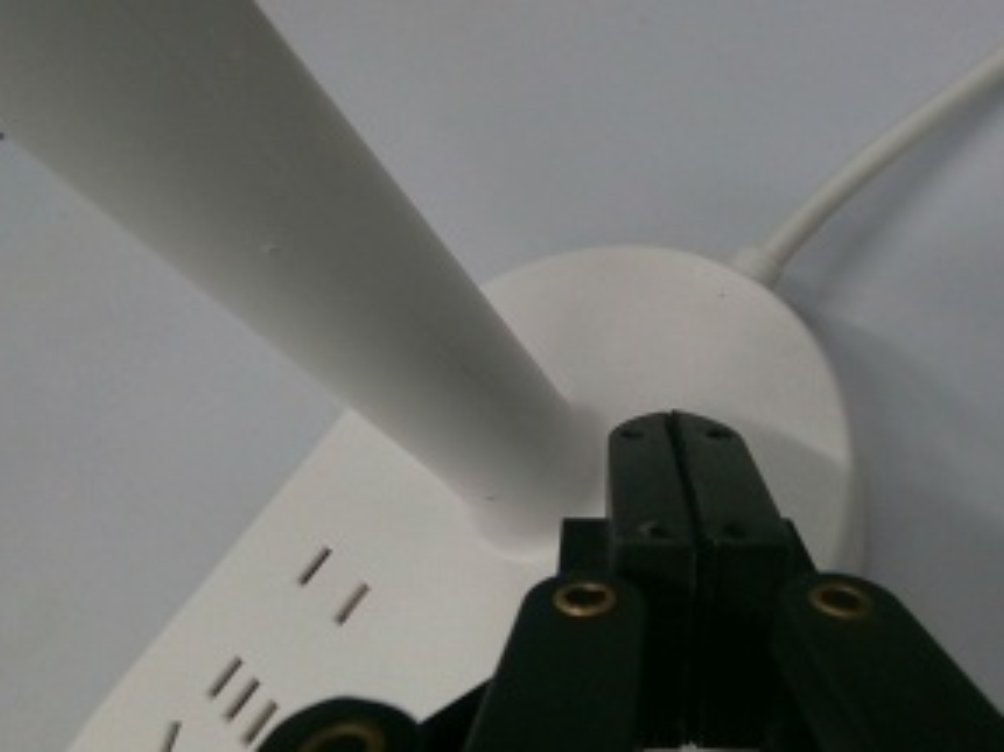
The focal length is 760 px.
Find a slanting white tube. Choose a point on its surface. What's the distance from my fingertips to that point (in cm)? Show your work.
Where the fingertips would meet: at (650, 463), depth ≈ 11.2 cm
Slanting white tube: at (155, 96), depth ≈ 5.7 cm
Ahead = object depth − fingertip depth = 5.7 − 11.2 = -5.5 cm
Right of the fingertips ≈ -4.2 cm
Down from the fingertips ≈ -3.1 cm
Total distance = √(ahead² + right² + down²) = √((-5.5)² + (-4.2)² + (-3.1)²) = 7.6 cm
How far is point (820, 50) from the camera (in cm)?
19.8
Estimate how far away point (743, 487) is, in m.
0.082
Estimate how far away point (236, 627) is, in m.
0.139
